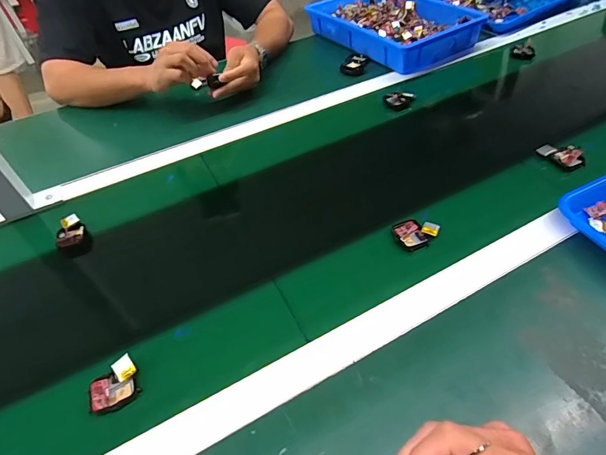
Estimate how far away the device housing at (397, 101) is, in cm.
74.6
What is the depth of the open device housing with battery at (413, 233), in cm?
50.8
